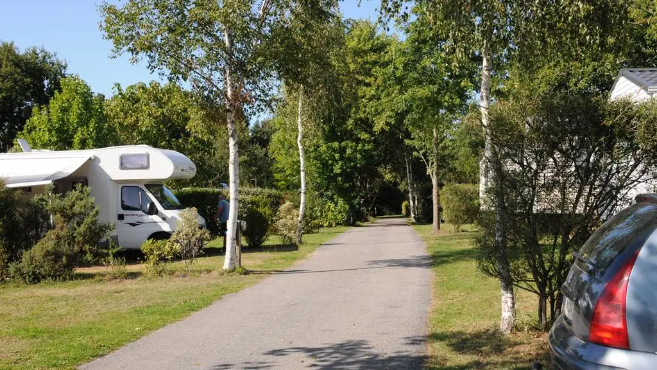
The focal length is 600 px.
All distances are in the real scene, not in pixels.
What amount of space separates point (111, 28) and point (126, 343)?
860 cm

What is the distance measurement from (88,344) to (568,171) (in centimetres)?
598

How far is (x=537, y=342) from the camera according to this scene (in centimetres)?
682

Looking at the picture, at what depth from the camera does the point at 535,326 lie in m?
7.37

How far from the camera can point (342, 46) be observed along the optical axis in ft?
70.9

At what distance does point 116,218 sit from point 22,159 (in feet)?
9.79

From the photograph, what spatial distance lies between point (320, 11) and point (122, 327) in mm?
8903

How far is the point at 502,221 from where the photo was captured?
6891mm

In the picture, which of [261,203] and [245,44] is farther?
[261,203]

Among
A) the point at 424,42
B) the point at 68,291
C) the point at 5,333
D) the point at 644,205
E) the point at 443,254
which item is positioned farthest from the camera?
the point at 424,42

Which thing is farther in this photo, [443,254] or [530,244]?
[443,254]

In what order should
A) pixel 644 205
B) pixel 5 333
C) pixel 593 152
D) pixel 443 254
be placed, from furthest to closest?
1. pixel 443 254
2. pixel 5 333
3. pixel 593 152
4. pixel 644 205

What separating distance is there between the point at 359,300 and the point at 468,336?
3.19 m

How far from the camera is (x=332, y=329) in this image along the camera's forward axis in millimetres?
8195

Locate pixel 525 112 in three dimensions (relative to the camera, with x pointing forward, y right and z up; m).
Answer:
(6.68, 2.18, 0.80)

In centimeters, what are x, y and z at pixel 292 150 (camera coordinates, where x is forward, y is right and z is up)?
(3991, -240, 227)

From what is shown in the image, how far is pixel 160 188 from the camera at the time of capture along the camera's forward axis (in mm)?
18188

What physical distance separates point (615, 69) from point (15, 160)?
2768 centimetres

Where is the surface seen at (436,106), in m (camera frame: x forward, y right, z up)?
(23.06, 4.14, 2.99)

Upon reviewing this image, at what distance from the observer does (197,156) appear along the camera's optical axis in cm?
4084

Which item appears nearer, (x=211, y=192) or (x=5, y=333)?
(x=5, y=333)

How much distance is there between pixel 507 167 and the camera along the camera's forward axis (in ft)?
22.2

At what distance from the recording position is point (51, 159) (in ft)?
54.6
